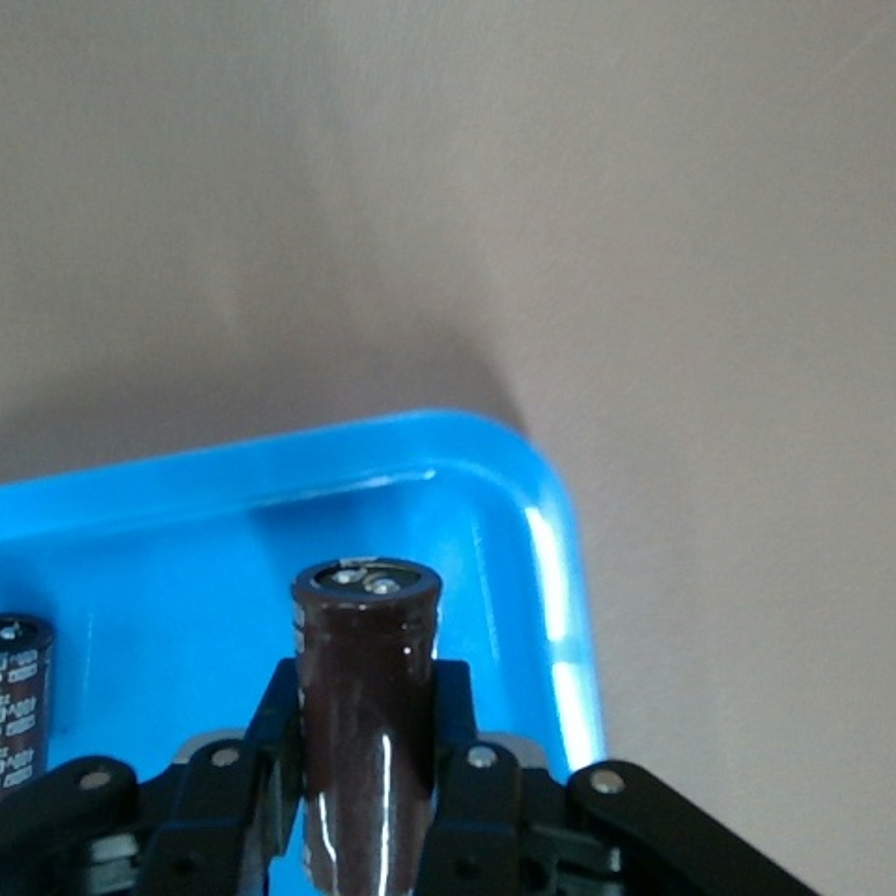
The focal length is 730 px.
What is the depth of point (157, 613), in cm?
21.3
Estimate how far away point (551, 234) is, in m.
0.196
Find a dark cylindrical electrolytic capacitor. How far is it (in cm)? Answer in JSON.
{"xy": [363, 611], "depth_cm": 12.9}
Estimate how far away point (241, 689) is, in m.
0.219
